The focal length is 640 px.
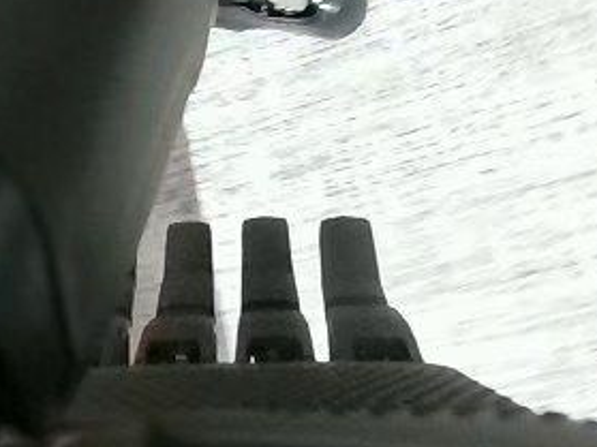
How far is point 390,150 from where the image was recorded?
2.097ft

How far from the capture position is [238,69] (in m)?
0.624

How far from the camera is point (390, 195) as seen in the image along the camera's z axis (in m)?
0.647

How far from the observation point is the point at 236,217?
2.146ft

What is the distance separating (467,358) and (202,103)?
0.358 metres

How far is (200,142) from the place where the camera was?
63.8cm

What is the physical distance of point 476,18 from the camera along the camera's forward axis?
61.5 centimetres

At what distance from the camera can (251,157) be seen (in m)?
0.641

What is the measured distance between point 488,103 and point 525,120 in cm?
3.5

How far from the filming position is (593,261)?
65.4cm

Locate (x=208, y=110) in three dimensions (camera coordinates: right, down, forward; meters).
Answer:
(-0.088, -0.113, 0.631)

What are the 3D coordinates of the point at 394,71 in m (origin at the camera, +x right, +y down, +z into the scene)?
(0.086, -0.141, 0.624)

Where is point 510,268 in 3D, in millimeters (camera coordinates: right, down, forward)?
(191, 41, 658)

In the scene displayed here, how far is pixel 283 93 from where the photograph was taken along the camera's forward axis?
2.063 feet
